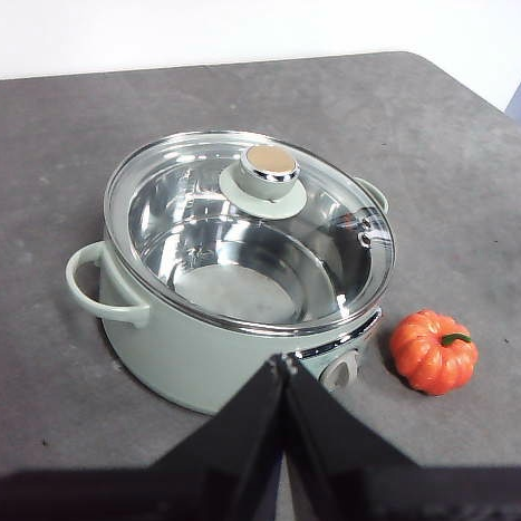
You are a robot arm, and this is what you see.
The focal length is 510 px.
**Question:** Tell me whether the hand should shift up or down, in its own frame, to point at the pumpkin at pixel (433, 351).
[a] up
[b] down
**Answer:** [b] down

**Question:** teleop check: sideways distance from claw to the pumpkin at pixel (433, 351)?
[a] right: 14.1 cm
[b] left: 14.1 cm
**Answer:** [a] right: 14.1 cm

